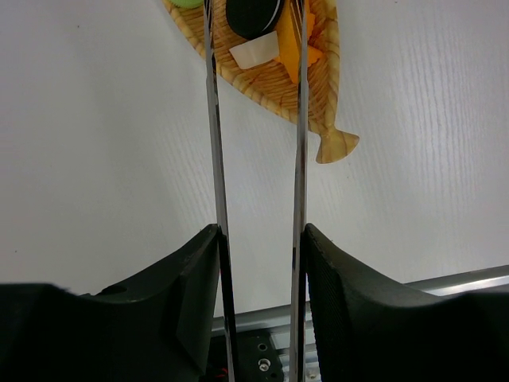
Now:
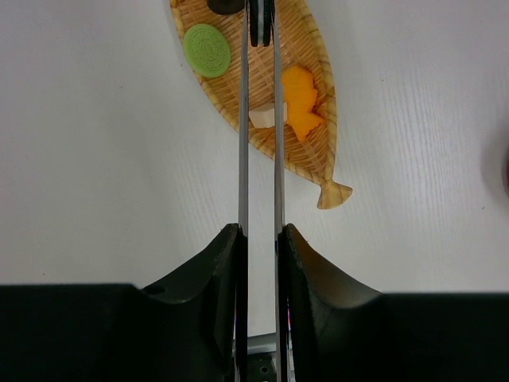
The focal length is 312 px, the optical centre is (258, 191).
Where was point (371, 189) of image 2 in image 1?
[380, 141]
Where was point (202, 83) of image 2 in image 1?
[171, 11]
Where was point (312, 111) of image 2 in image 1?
[309, 43]
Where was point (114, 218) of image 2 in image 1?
[86, 185]
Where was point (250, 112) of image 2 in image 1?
[234, 48]
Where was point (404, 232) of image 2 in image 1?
[419, 191]
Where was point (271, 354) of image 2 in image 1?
[270, 330]
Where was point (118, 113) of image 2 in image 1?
[79, 59]
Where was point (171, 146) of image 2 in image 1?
[144, 97]
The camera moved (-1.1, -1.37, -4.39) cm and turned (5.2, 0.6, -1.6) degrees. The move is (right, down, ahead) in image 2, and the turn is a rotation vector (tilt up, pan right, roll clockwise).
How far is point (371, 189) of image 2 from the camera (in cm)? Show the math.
Same point in image 1: (380, 141)
Lens distortion: small
Without the rotation = (380, 141) rotated by (-5.2, -0.6, 1.6) degrees = (376, 173)
Disparity in y = 173 − 189 = -16 px
Pixels from centre = 173 − 191 = -18 px
Depth = (focal length × move down − pixels from centre × move ahead) ÷ disparity = (312 × (-1.37) − (-18) × (-4.39)) ÷ (-16) = (-427.44 − 79.02) ÷ (-16) = -506.46 ÷ (-16) = 31.7 cm
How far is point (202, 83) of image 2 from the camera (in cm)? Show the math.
Same point in image 1: (171, 11)
Lens distortion: small
Without the rotation = (171, 11) rotated by (-5.2, -0.6, 1.6) degrees = (176, 44)
Disparity in y = 44 − 83 = -39 px
Pixels from centre = 44 − 191 = -147 px
Depth = (focal length × move down − pixels from centre × move ahead) ÷ disparity = (312 × (-1.37) − (-147) × (-4.39)) ÷ (-39) = (-427.44 − 645.33) ÷ (-39) = -1072.77 ÷ (-39) = 27.5 cm
